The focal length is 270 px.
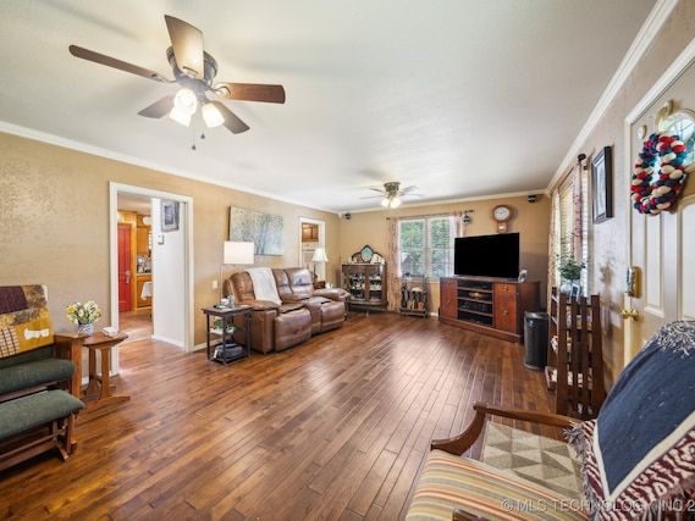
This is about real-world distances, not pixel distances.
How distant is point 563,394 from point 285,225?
16.1ft

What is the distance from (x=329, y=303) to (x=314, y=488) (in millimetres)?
3604

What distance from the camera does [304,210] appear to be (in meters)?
6.27

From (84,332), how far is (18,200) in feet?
4.63

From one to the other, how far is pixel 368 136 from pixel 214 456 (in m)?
2.97

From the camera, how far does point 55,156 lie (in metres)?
2.62

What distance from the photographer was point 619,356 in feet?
6.60

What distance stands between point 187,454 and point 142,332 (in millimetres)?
3893

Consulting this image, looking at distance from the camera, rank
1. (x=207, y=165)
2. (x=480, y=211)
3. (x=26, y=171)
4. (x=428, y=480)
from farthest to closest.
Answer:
(x=480, y=211)
(x=207, y=165)
(x=26, y=171)
(x=428, y=480)

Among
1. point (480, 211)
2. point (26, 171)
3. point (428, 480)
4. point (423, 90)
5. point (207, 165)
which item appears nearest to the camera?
point (428, 480)

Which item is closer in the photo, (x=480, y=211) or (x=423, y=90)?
(x=423, y=90)

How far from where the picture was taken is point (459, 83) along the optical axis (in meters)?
1.99

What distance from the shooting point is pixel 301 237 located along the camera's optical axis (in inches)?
244

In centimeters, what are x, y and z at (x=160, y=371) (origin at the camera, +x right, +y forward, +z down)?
(-222, 312, 131)

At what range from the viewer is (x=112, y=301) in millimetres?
3038

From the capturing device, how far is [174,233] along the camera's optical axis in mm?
4082

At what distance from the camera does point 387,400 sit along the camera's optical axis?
8.52 feet

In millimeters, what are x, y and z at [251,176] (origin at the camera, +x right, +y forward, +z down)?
(-1478, 4066, -1276)

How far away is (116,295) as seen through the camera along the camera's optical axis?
10.0 feet

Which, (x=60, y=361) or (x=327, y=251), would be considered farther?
(x=327, y=251)

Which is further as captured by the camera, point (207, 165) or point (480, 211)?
point (480, 211)

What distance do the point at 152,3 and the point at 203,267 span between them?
132 inches

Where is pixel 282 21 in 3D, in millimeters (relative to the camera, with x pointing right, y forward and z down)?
(-343, 1407, -1245)
